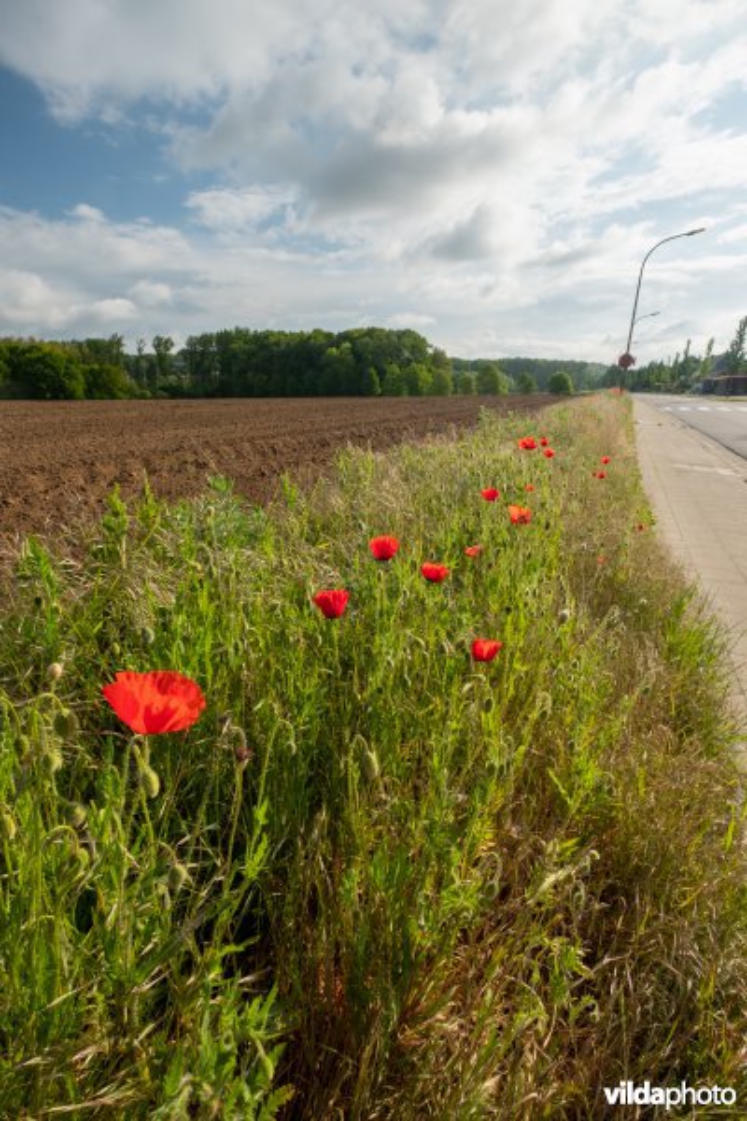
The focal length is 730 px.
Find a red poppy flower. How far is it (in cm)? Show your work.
Location: (155, 701)
Edges: (103, 694), (204, 707)
Size in pixels = sqrt((204 - 103)**2 + (707 - 694)**2) = 102 px
Actual size ~ 7.5 cm
Depth = focal length * actual size / size in pixels = 730 * 7.5 / 102 = 53.7 cm
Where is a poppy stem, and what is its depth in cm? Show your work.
Location: (234, 824)
Edges: (225, 895), (241, 766)
Size in pixels = sqrt((241 - 225)**2 + (895 - 766)**2) = 130 px
Actual size ~ 10.1 cm
Depth = focal length * actual size / size in pixels = 730 * 10.1 / 130 = 56.7 cm
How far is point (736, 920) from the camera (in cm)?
81.7
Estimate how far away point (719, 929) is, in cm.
80.9
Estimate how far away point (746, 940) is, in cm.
79.3
